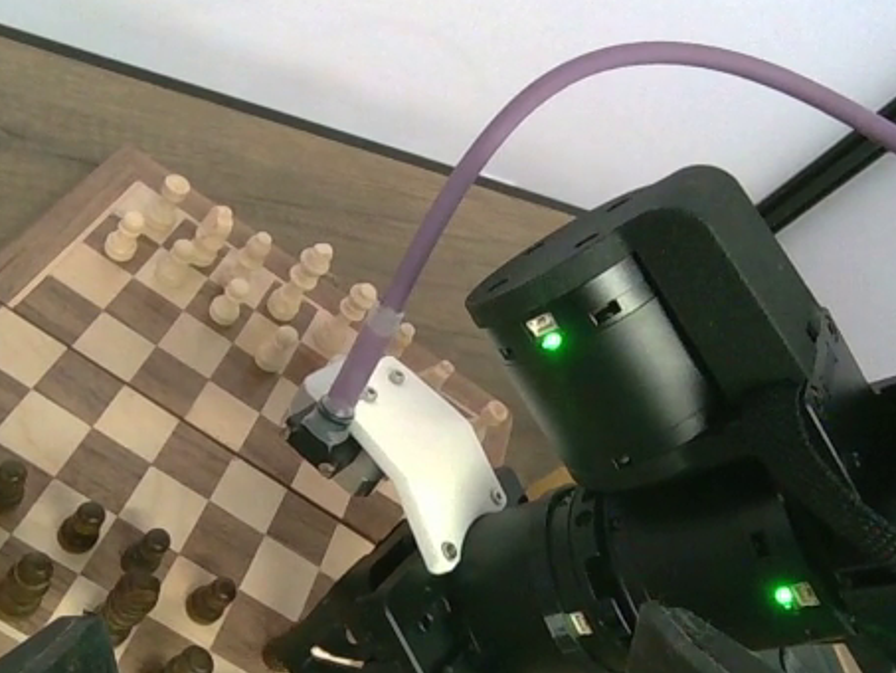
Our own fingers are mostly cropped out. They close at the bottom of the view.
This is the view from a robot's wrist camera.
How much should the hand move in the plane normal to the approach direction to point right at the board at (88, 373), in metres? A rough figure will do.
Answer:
0.13m left, 0.08m down.
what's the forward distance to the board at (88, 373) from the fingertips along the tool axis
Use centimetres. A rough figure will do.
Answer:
25cm.
